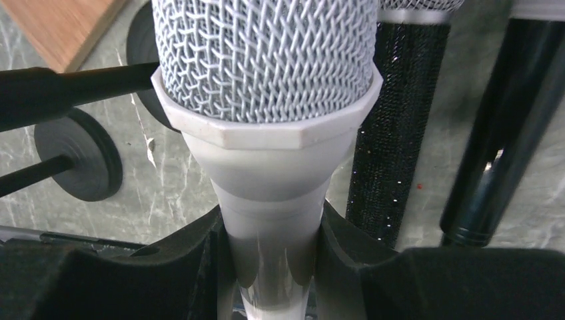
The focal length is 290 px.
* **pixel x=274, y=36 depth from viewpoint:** 51 mm
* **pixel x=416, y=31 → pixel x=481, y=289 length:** 140 mm
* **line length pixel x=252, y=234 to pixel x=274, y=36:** 58 mm
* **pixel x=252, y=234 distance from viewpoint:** 88 mm
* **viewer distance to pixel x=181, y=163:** 280 mm
